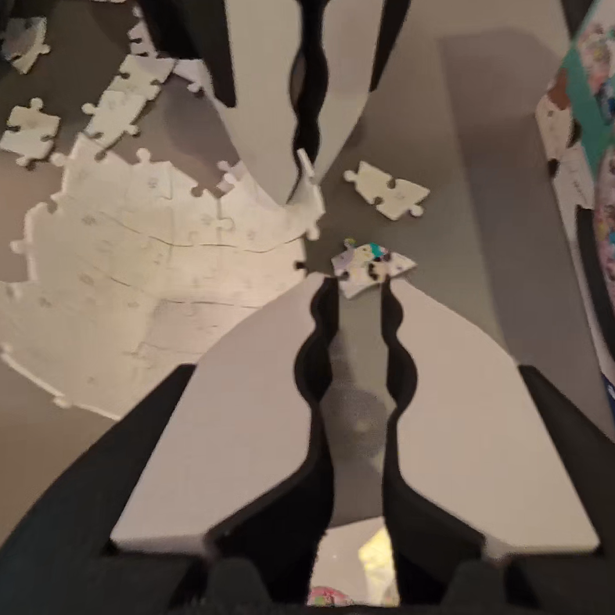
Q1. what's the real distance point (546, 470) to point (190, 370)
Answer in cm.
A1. Straight line: 6.7 cm.

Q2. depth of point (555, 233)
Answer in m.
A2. Estimated at 0.241 m.

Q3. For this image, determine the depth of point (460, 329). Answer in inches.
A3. 4.0 in, roughly.

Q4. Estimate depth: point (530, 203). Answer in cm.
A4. About 24.7 cm.

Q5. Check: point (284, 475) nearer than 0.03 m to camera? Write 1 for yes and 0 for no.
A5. 0

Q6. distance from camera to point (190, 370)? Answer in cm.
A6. Maybe 9.5 cm.

